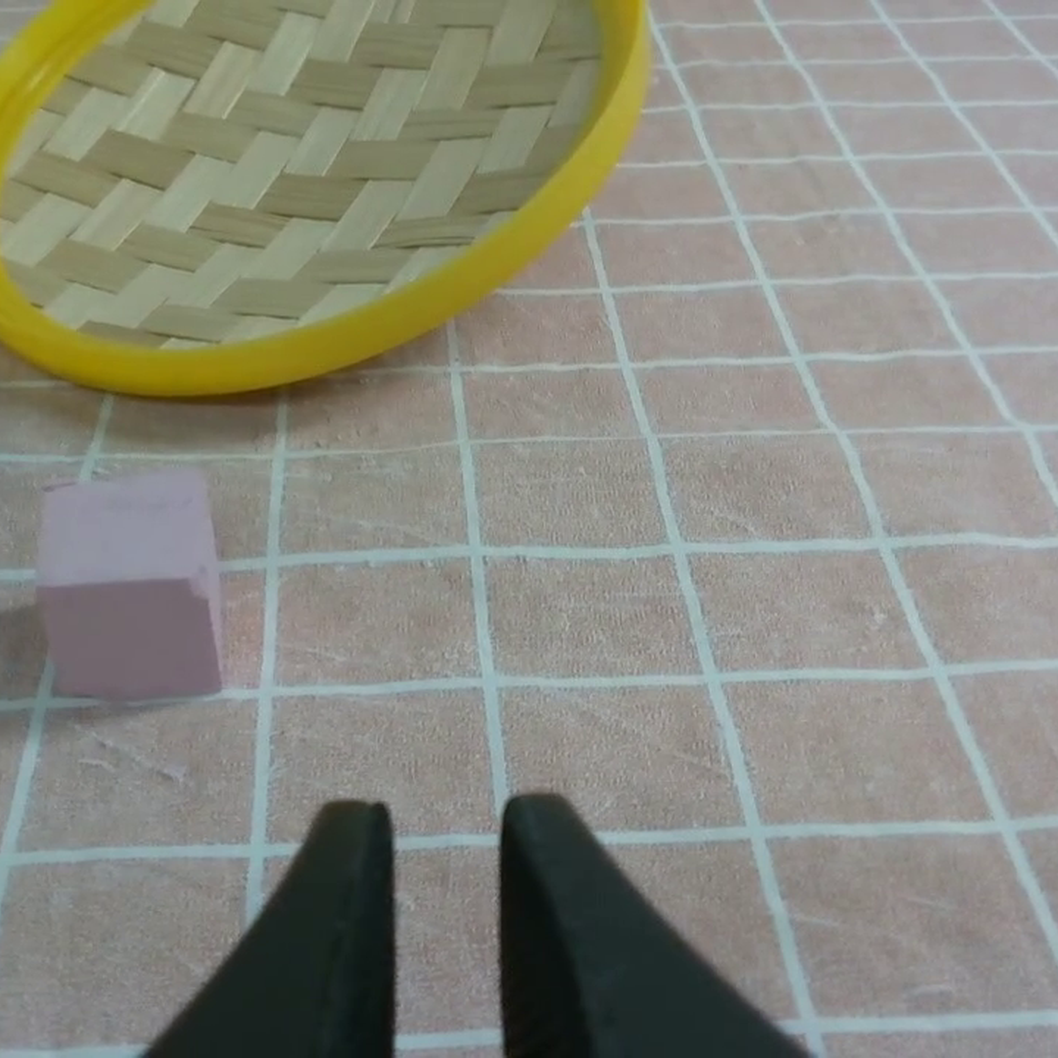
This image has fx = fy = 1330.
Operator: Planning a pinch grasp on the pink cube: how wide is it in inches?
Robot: approx. 1.4 inches
